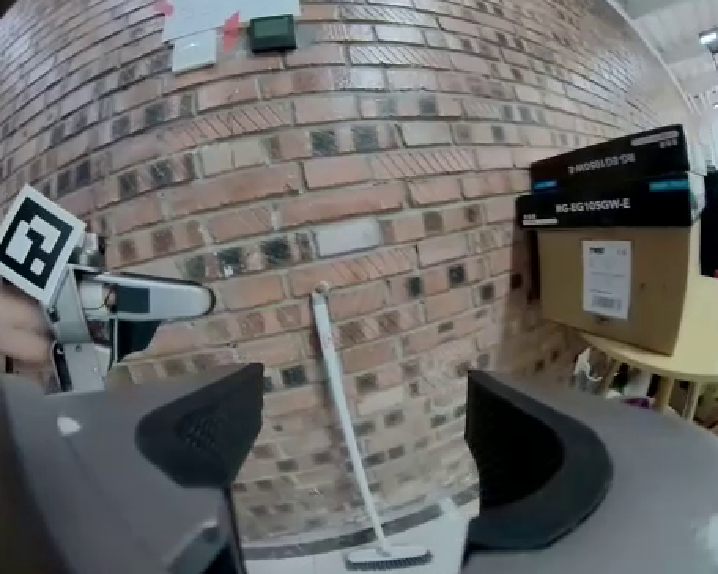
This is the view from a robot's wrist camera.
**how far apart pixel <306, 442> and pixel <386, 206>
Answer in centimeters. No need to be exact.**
53 centimeters

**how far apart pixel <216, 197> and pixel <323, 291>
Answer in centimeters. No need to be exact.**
25 centimeters

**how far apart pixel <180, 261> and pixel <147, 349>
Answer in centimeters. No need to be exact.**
20 centimeters

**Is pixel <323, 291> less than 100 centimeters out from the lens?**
yep

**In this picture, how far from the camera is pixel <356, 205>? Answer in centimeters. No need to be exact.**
40 centimeters

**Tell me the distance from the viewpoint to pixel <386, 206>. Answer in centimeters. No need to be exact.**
42 centimeters

